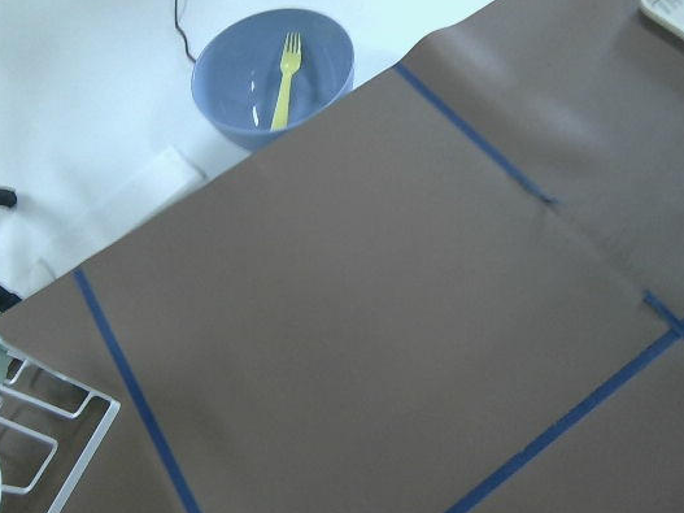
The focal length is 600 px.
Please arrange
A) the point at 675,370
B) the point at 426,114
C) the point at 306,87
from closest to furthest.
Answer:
the point at 675,370 → the point at 426,114 → the point at 306,87

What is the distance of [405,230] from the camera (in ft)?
1.991

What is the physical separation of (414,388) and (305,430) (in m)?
0.098

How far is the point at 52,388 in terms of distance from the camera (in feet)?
1.804

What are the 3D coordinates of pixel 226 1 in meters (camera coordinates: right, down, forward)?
(-0.195, -0.430, 1.038)

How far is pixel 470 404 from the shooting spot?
496 mm

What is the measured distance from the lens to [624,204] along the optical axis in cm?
59.3

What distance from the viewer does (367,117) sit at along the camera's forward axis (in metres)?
0.704

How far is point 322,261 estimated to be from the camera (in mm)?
597

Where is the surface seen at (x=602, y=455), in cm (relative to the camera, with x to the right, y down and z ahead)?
(20.3, 15.5, 46.1)

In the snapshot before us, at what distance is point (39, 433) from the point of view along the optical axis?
527mm

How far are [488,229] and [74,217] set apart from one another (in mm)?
540

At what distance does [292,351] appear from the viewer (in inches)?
21.43

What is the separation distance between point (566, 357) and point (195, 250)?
0.372 metres

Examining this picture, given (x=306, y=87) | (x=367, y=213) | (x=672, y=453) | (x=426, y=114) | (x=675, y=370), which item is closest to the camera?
(x=672, y=453)

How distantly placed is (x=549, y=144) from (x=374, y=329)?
28.9 cm

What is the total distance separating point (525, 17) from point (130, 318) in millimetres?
600

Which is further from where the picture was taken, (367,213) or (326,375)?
(367,213)

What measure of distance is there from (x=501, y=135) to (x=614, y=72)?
0.163m

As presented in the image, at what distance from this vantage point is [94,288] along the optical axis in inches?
24.00

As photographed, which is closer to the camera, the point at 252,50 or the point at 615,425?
the point at 615,425

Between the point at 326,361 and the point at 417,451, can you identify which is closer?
the point at 417,451

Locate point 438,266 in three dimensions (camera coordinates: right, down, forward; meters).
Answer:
(0.092, 0.010, 0.577)
